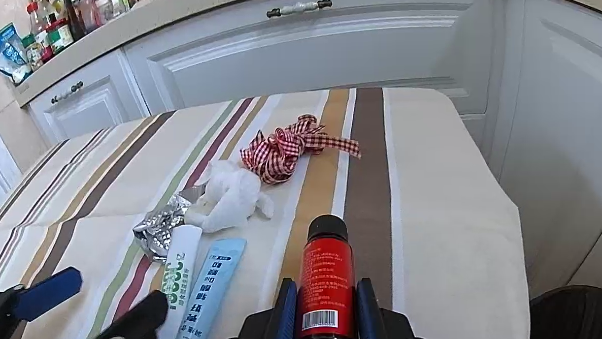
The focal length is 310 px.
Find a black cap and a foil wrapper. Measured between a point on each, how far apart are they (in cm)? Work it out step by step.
Black cap: pixel (326, 225), depth ~ 14.2 cm
Foil wrapper: pixel (154, 232), depth ~ 18.2 cm
Offset across the image ~ 11.3 cm
Depth offset = 18.2 - 14.2 = 4.0 cm
Total distance = sqrt(offset across the image**2 + depth offset**2) = sqrt(11.3**2 + 4.0**2) = 12.0 cm
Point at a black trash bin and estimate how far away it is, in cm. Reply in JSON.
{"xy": [579, 326], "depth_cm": 29.2}
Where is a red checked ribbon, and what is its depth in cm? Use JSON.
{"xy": [272, 156], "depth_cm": 22.2}
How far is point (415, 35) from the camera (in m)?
0.53
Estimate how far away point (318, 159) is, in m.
0.25
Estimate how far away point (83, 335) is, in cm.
15.1
